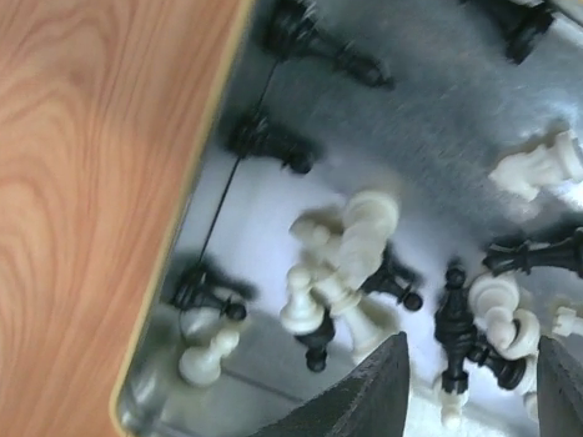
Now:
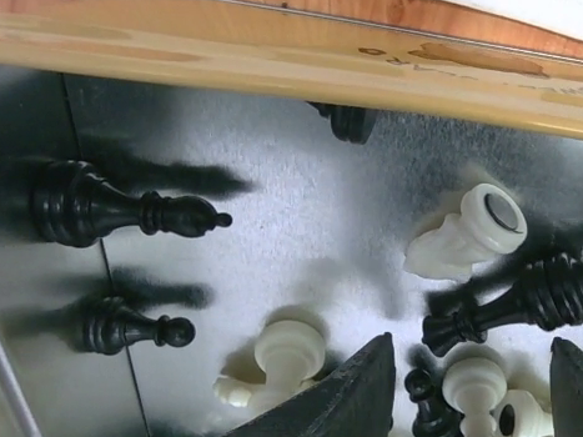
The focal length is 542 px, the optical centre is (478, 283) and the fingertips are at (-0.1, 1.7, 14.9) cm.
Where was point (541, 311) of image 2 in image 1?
out of view
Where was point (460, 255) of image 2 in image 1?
[540, 175]
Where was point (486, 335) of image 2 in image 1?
[532, 270]
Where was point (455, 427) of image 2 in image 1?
[470, 321]
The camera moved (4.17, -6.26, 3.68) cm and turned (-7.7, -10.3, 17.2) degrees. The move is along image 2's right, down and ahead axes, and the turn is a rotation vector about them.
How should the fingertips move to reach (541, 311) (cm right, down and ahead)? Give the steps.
In image 1: out of view, so can't triangulate
Depth ≈ 14.6 cm
Right of the camera = (x - centre x) × depth / focal length = (541 - 478) × 14.6 / 542 = 1.7 cm
Down from the camera = (y - centre y) × depth / focal length = (311 - 283) × 14.6 / 542 = 0.8 cm
From the fingertips = (right, down, depth) - fingertips = (1.7, 0.8, 14.6) - (-0.1, 1.7, 14.9) = (1.8, -0.9, -0.3) cm
Is that point where the fingertips would close? maybe
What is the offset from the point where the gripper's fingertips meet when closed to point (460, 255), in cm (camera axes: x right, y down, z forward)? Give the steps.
In image 1: (540, 175)
Lens distortion: small
Without the rotation = (540, 175) rotated by (7.7, 10.3, -17.2) degrees = (596, 63)
Shift in y = 63 - 255 = -192 px
Pixels from centre = 63 - 283 = -220 px
Depth = (focal length × move down - pixels from centre × move ahead) / shift = (542 × (-6.26) - (-220) × 3.68) / (-192) = (-3392.92 - (-809.6)) / (-192) = -2583.32 / (-192) = 13.5 cm
Right of the camera = (x - centre x) × depth / focal length = (460 - 478) × 13.5 / 542 = -0.4 cm
Down from the camera = (y - centre y) × depth / focal length = (255 - 283) × 13.5 / 542 = -0.7 cm
From the fingertips = (right, down, depth) - fingertips = (-0.4, -0.7, 13.5) - (-0.1, 1.7, 14.9) = (-0.3, -2.4, -1.4) cm
Is that point where the fingertips would close? no
